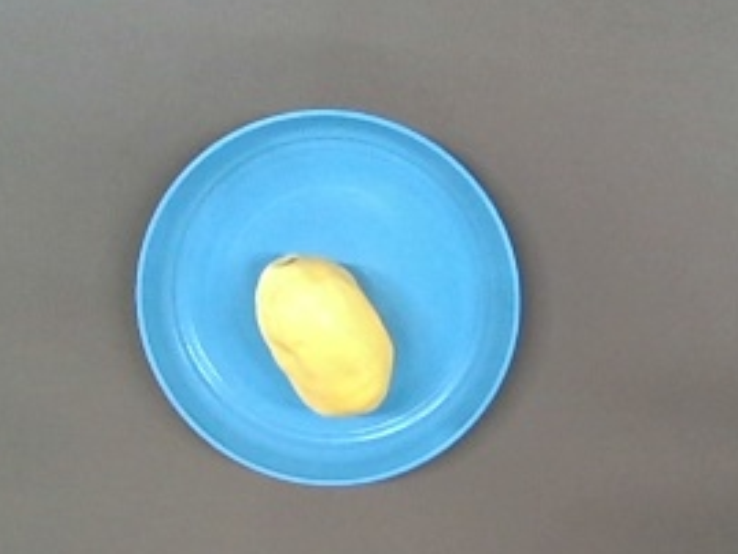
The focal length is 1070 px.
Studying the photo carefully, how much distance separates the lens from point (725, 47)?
541mm

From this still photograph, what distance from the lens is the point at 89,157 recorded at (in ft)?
1.892

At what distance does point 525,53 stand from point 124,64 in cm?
20.7

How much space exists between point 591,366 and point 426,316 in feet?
0.310

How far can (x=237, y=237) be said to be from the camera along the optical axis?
0.570 meters

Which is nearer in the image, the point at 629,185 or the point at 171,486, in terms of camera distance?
the point at 629,185

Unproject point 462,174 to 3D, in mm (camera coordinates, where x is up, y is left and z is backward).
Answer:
(52, -48, -542)

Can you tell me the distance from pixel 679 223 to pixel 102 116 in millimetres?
308

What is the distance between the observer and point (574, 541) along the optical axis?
587mm

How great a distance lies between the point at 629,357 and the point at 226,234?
0.226m

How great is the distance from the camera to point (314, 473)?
575 mm

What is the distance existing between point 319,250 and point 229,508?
15.7 centimetres

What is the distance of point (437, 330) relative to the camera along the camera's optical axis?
1.861 ft

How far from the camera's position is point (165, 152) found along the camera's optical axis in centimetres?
57.3

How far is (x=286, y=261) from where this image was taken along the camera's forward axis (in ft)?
1.765

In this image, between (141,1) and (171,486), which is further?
(171,486)

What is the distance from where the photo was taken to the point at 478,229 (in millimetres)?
552

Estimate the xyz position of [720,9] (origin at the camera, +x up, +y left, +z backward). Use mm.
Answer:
(137, -180, -538)

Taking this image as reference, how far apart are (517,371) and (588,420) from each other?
0.160 feet

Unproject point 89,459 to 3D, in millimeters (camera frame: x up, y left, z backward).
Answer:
(-103, 156, -603)

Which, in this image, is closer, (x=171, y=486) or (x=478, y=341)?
(x=478, y=341)
